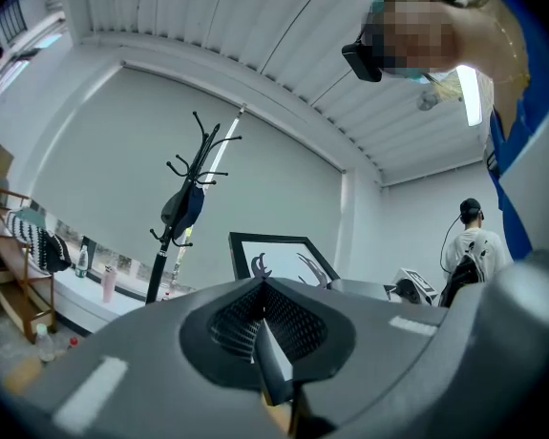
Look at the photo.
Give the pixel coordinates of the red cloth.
I'd need a view that shows the red cloth, and this one doesn't.
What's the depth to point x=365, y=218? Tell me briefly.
Depth: 1.95 m.
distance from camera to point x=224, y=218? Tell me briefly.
1.15 m or so.
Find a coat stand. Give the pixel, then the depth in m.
x=158, y=271, 0.49 m
